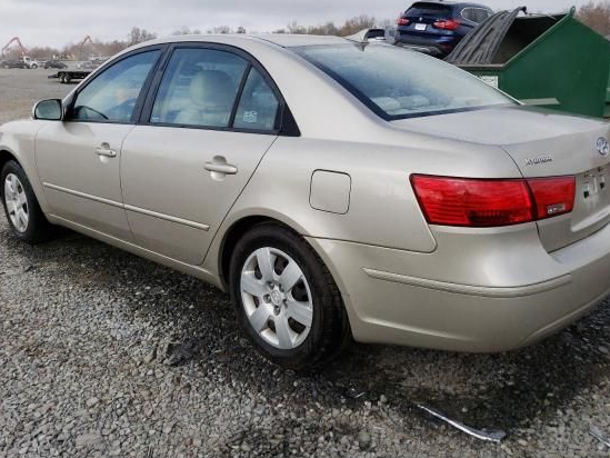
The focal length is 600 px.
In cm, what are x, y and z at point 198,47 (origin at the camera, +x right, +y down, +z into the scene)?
(-58, -99, 327)

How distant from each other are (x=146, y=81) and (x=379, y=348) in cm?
200

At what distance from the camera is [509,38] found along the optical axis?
797cm

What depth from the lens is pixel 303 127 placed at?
8.49 ft

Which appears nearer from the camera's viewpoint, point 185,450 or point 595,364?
point 185,450

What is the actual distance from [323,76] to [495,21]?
6202mm

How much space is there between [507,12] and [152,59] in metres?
6.13

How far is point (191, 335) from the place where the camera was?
3.20 m

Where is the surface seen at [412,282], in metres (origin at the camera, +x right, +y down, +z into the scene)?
(0.40, 0.20, 2.24)

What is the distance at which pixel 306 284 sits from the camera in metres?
2.58

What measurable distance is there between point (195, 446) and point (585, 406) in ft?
5.23

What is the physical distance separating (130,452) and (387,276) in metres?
1.18

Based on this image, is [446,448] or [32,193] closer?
[446,448]

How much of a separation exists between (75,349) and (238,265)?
3.20 ft

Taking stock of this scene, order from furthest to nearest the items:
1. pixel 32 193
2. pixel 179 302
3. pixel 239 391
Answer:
pixel 32 193, pixel 179 302, pixel 239 391

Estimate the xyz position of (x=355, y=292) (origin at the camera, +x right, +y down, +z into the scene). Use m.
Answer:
(0.20, 0.26, 2.40)

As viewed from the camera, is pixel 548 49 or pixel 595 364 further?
pixel 548 49

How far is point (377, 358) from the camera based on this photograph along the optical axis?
9.53ft

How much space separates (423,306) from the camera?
225cm

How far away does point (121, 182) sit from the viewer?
11.2 ft

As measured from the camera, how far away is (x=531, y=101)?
21.9ft

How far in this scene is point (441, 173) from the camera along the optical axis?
6.99 ft

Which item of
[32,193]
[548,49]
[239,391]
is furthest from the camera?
[548,49]
